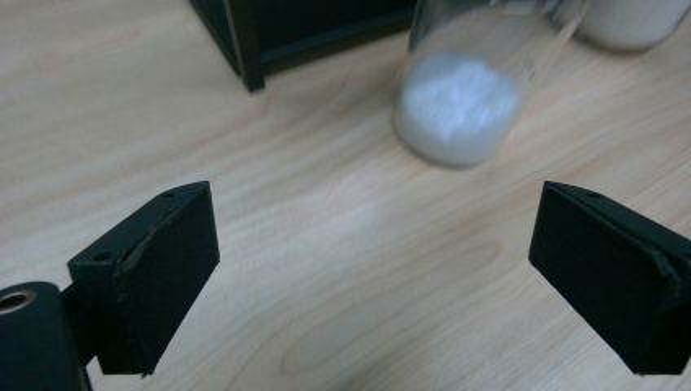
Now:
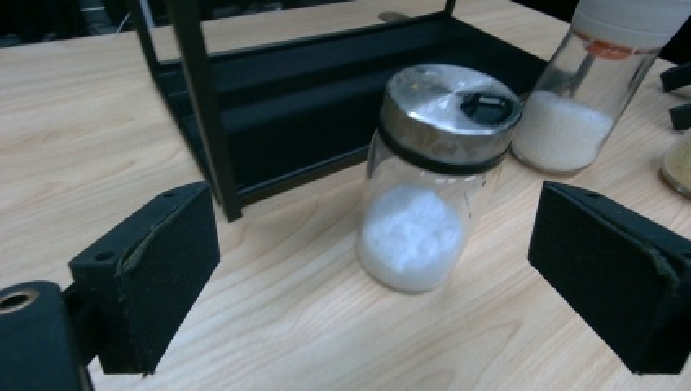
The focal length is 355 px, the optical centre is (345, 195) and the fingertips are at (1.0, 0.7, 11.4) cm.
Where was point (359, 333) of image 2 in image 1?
[397, 206]
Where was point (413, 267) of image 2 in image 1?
[461, 135]
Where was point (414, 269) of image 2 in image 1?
[463, 136]
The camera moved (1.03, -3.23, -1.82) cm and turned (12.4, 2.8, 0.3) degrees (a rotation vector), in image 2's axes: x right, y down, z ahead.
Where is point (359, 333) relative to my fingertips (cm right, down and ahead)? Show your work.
In image 1: (397, 206)
Lens distortion: small
Without the rotation = (397, 206) rotated by (-12.4, -2.8, -0.3) degrees = (381, 284)
Disparity in y = 284 - 333 = -49 px
Pixels from centre = 284 - 195 = 89 px
Depth = (focal length * move down - pixels from centre * move ahead) / disparity = (355 * (-3.23) - 89 * (-1.82)) / (-49) = (-1146.65 - (-161.98)) / (-49) = -984.67 / (-49) = 20.1 cm
Right of the camera = (x - centre x) * depth / focal length = (359 - 345) * 20.1 / 355 = 0.8 cm
Down from the camera = (y - centre y) * depth / focal length = (333 - 195) * 20.1 / 355 = 7.8 cm
From the fingertips = (right, down, depth) - fingertips = (0.8, 7.8, 20.1) - (1.0, 0.7, 11.4) = (-0.2, 7.1, 8.7) cm
Would the fingertips close on that exact spot? no
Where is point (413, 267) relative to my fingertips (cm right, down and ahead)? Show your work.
In image 1: (461, 135)
Lens distortion: small
Without the rotation = (461, 135) rotated by (-12.4, -2.8, -0.3) degrees = (441, 212)
Disparity in y = 212 - 267 = -55 px
Pixels from centre = 212 - 195 = 17 px
Depth = (focal length * move down - pixels from centre * move ahead) / disparity = (355 * (-3.23) - 17 * (-1.82)) / (-55) = (-1146.65 - (-30.94)) / (-55) = -1115.71 / (-55) = 20.3 cm
Right of the camera = (x - centre x) * depth / focal length = (413 - 345) * 20.3 / 355 = 3.9 cm
Down from the camera = (y - centre y) * depth / focal length = (267 - 195) * 20.3 / 355 = 4.1 cm
From the fingertips = (right, down, depth) - fingertips = (3.9, 4.1, 20.3) - (1.0, 0.7, 11.4) = (2.9, 3.4, 8.9) cm
Would the fingertips close on that exact spot? no
